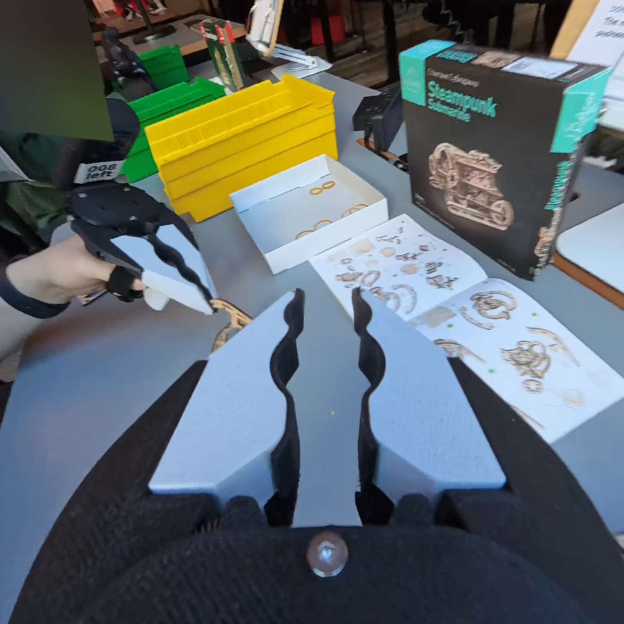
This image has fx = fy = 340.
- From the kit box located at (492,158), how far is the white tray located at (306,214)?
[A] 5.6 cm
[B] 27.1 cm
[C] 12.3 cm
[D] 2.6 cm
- [B] 27.1 cm
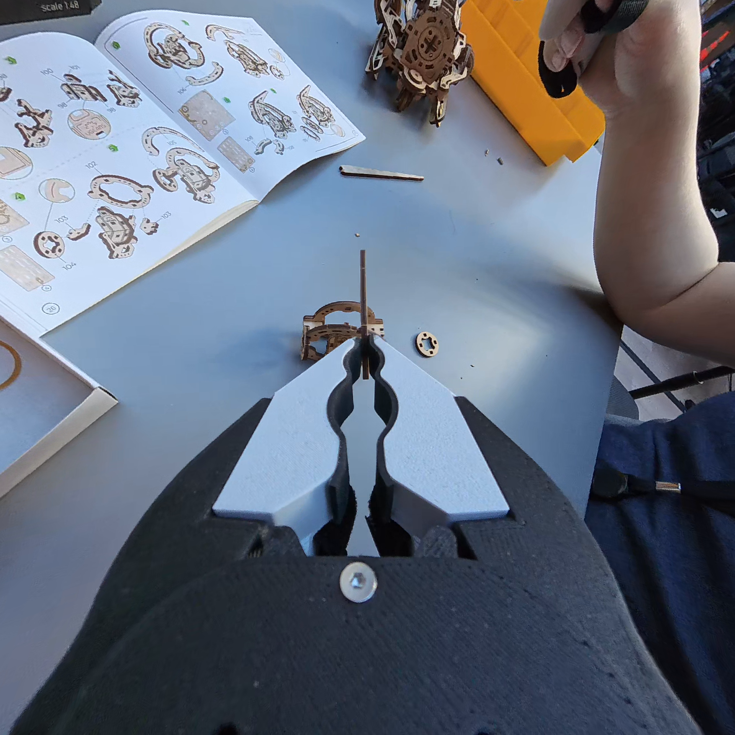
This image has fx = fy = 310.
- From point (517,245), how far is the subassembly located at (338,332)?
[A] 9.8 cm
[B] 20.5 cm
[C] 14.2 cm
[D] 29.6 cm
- [D] 29.6 cm
